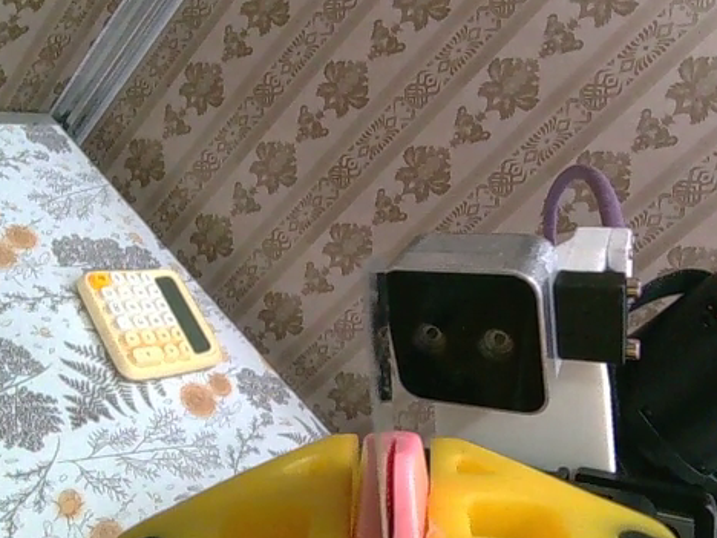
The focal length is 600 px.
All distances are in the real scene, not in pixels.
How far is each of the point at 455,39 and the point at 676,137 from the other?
0.258 m

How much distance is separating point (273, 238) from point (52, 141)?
29.6 cm

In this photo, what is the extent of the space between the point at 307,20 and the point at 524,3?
10.00 inches

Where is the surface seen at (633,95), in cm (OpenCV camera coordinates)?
(28.9, -18.2, 60.8)

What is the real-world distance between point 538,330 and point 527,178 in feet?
1.805

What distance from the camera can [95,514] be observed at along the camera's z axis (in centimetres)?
46.9

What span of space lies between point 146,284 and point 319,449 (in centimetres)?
60.9

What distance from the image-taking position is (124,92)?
81.2 cm

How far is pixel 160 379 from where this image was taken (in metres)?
0.607

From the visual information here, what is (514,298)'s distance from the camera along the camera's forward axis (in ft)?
0.464

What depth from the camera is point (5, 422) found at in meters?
0.468

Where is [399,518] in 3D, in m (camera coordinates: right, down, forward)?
(0.004, 0.026, 0.063)

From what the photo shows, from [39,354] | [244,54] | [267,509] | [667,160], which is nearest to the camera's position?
[267,509]

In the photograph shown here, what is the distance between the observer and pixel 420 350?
6.16 inches

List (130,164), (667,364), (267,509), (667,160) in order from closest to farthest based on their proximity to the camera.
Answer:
1. (267,509)
2. (667,364)
3. (667,160)
4. (130,164)

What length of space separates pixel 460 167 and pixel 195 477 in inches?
16.76

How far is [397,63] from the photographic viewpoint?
682mm

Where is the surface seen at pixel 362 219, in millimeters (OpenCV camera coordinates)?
(5, -61, 734)

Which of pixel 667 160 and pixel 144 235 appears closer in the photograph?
pixel 667 160

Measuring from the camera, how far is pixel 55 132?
760 millimetres

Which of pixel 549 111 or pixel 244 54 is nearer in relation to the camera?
pixel 549 111

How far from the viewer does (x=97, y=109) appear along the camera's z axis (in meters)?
0.822

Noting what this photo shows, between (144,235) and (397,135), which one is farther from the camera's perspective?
(144,235)
